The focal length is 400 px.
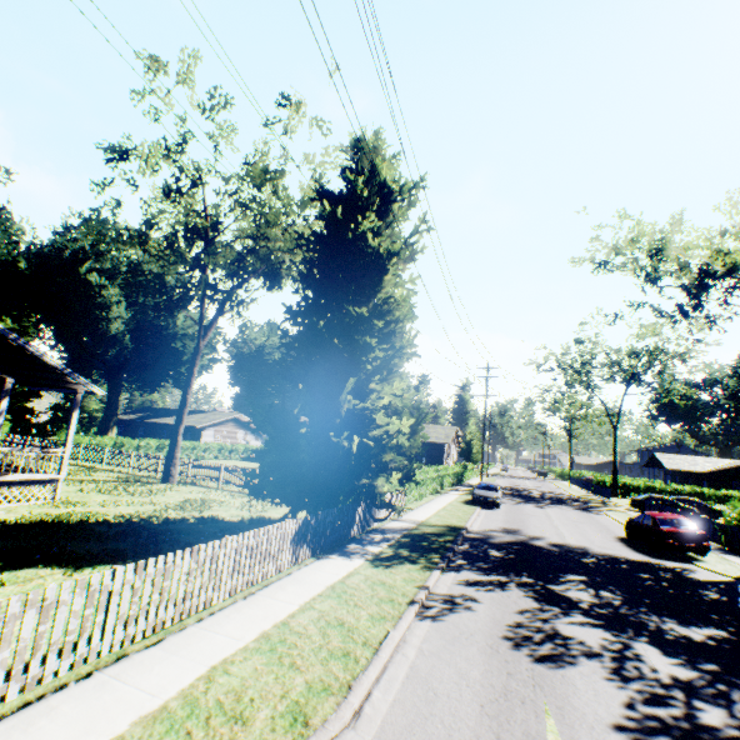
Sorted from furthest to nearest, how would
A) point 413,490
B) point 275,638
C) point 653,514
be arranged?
point 413,490 → point 653,514 → point 275,638

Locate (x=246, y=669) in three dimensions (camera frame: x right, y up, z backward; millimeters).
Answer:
(-1775, -4307, -5603)

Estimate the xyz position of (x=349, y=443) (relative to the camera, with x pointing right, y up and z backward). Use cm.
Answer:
(-66, -231, -1252)

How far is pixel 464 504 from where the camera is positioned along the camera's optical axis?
27.2 m

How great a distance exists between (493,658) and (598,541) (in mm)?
15230

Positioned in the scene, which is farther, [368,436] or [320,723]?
[368,436]

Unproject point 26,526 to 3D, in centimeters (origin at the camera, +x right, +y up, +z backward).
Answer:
(-1029, -471, -1171)

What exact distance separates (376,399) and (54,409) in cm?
6464

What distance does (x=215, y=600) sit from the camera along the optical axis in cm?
774

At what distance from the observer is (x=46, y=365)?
589 inches

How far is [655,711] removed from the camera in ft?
19.1

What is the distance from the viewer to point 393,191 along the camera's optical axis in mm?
15847

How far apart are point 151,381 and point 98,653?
4763 centimetres

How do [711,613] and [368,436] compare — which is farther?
[368,436]

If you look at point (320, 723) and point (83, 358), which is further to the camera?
point (83, 358)

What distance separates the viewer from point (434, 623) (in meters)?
8.09

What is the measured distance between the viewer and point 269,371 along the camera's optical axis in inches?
2512

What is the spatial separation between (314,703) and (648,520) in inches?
776

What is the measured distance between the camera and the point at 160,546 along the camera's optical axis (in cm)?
1116

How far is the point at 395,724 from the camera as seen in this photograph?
4973 millimetres

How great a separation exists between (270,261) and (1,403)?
681 inches

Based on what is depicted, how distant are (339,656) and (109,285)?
43.2 m

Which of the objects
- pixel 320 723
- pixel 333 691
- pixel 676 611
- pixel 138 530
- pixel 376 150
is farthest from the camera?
pixel 376 150
